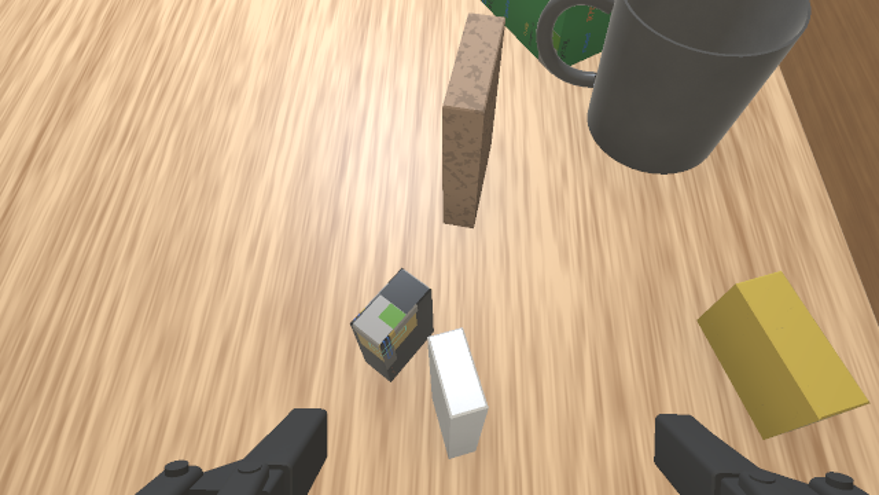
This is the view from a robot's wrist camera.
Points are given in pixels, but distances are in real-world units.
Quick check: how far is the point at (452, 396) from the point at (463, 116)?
124mm
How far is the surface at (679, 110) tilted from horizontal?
87°
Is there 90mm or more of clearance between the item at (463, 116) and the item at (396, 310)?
no
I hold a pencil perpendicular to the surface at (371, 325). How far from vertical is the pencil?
0°
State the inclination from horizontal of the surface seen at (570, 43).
90°
